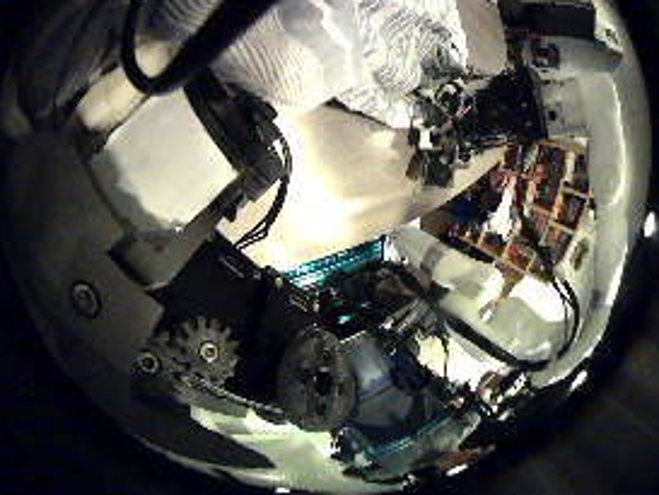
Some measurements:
depth reading for the spot at (293, 230):
28.5 centimeters
which farther the spot at (315, 129) vs the spot at (283, 233):
the spot at (283, 233)
greater camera distance (the spot at (356, 148), the spot at (305, 266)):
the spot at (305, 266)
nearer to lens (the spot at (464, 240) / the spot at (300, 167)):
the spot at (300, 167)
